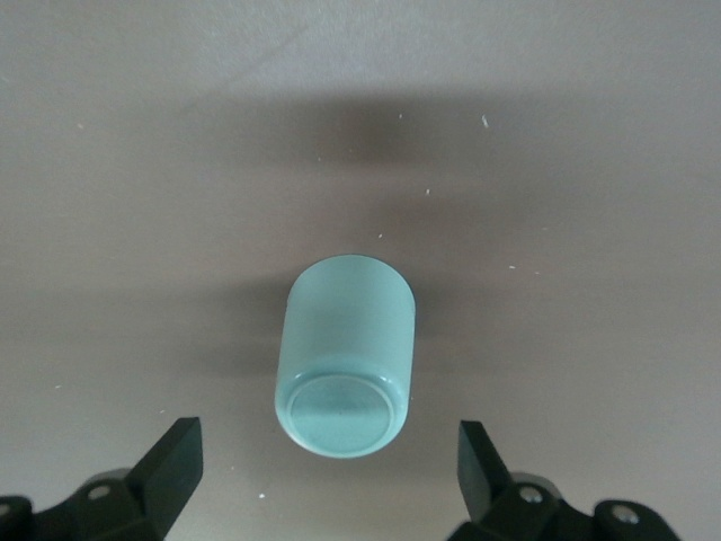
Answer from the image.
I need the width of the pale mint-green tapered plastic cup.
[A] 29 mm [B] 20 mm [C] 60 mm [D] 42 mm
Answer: C
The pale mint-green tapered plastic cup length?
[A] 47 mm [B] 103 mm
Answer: B
